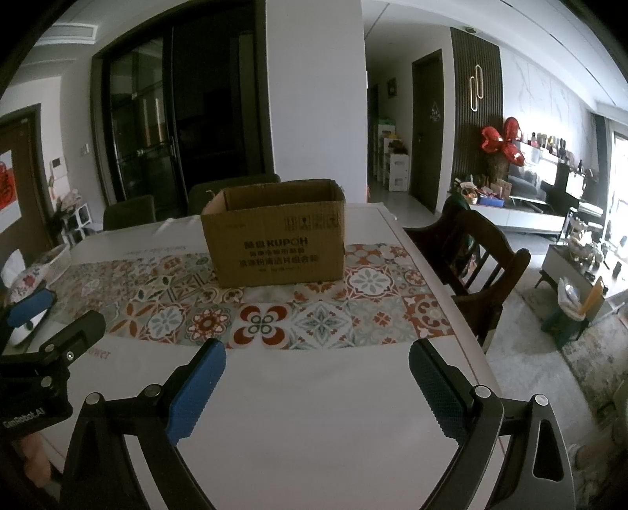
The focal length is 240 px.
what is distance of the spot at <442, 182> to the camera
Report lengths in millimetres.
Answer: 2356
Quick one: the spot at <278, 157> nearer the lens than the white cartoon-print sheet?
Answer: no white cartoon-print sheet in this image
